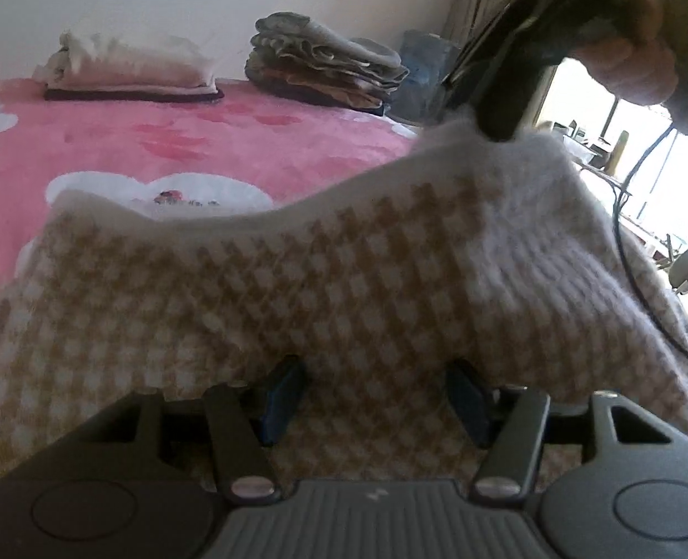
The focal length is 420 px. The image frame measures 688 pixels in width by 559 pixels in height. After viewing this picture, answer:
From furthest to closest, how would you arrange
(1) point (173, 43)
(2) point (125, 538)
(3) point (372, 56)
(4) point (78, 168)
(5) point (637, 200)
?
(5) point (637, 200)
(3) point (372, 56)
(1) point (173, 43)
(4) point (78, 168)
(2) point (125, 538)

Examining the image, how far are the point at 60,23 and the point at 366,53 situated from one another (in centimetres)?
121.0

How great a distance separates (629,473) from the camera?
5.4 cm

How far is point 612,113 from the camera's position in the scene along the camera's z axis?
1864mm

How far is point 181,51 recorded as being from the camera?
1.821 ft

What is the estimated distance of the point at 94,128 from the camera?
0.40 m

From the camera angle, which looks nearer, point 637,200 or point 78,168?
point 78,168

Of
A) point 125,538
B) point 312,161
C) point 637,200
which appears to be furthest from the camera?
point 637,200

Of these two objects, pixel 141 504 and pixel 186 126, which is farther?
pixel 186 126

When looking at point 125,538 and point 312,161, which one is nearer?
point 125,538

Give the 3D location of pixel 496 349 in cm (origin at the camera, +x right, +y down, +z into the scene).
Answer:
(5.1, 2.4, 13.1)

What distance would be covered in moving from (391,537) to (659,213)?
3.14 metres

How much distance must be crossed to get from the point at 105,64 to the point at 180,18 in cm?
98.9

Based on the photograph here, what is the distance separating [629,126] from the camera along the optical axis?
1.93 metres

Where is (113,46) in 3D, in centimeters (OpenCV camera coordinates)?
(-35.1, -33.9, 47.8)

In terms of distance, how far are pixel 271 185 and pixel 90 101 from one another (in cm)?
36.5

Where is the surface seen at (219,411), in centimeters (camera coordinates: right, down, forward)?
(-2.8, 2.9, 8.6)

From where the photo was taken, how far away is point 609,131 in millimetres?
1920

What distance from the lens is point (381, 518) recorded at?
5.5 centimetres

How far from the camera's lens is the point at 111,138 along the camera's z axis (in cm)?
38.0

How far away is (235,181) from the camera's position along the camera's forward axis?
36.3 cm

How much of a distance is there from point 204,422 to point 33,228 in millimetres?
232

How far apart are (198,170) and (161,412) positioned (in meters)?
0.32
